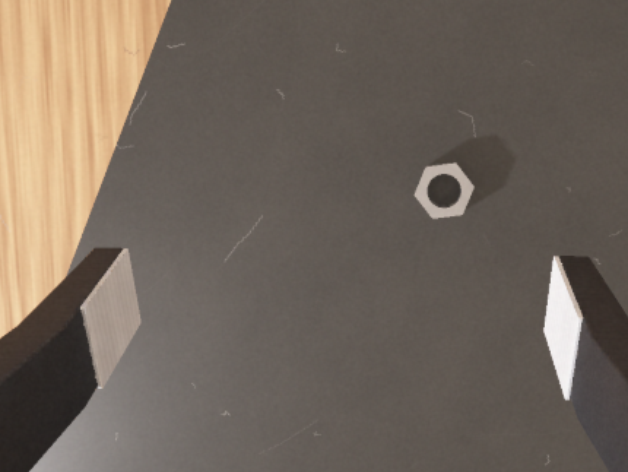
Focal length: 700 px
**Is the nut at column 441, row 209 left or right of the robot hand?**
Right, that's it.

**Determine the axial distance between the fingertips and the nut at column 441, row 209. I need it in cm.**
8.7 centimetres from the fingertips.

